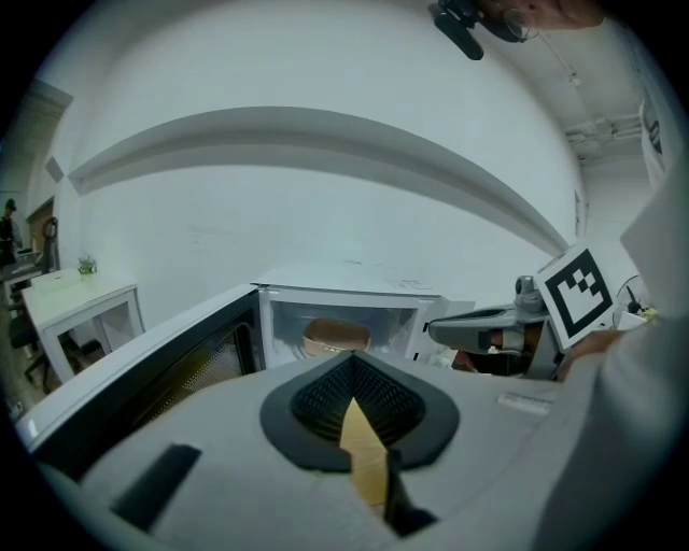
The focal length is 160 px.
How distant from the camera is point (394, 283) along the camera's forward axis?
343mm

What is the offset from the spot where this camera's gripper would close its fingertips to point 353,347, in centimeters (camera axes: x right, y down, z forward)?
(0.8, 11.8, 25.0)

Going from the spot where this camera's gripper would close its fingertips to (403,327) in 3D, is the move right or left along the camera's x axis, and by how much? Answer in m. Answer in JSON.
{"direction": "right", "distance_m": 0.121}

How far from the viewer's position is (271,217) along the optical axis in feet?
1.871

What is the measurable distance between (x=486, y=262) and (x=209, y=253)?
1.388 m

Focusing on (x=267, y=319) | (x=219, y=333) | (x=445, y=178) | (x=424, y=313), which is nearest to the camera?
(x=219, y=333)

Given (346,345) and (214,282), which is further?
(214,282)

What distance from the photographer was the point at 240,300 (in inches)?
7.51

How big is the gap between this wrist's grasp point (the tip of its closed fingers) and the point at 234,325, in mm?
168

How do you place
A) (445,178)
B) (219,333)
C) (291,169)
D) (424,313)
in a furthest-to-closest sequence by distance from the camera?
(445,178), (291,169), (424,313), (219,333)

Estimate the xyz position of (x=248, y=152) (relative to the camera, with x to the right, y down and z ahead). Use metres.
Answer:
(-0.393, -0.486, 0.499)

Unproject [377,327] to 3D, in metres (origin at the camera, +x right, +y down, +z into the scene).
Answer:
(0.097, 0.172, 0.498)

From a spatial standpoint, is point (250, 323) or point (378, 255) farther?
point (378, 255)

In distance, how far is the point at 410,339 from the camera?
0.321 meters

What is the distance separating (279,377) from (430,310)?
314 mm

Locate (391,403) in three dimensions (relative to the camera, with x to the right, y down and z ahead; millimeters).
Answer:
(23, 67, 70)

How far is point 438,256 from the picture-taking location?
71.0cm

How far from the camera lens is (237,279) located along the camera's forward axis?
59.2 cm

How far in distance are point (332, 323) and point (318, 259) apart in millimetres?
277

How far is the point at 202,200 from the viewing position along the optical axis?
1.657 ft

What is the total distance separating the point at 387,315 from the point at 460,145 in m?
0.715

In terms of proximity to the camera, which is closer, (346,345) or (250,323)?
(250,323)

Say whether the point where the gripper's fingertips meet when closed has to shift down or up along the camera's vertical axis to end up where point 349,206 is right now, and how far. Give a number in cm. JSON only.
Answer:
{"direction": "up", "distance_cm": 31.9}

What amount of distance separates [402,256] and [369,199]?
0.276 m

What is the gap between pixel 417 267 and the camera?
703 millimetres

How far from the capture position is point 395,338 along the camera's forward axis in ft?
1.239

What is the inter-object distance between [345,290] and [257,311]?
14.8 cm
